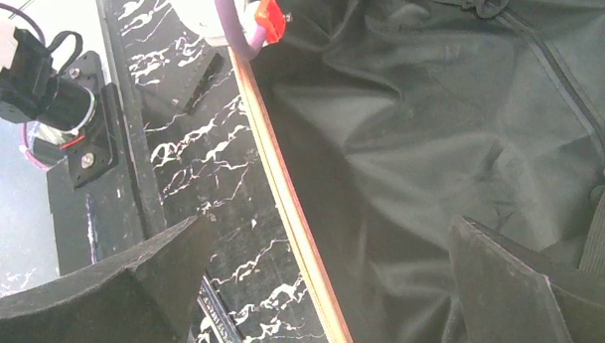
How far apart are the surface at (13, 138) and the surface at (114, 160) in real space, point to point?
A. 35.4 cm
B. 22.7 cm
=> B
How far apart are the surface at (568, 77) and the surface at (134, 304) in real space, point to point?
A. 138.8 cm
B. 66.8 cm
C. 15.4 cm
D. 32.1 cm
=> D
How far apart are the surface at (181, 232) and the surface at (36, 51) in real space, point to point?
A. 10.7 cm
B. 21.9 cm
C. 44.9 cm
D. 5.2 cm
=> C
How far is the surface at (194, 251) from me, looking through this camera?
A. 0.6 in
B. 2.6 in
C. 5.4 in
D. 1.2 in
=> C
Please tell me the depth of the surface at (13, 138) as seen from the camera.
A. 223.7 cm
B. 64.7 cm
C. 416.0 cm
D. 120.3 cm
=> B
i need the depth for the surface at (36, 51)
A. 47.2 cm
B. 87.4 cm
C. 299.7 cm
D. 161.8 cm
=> A
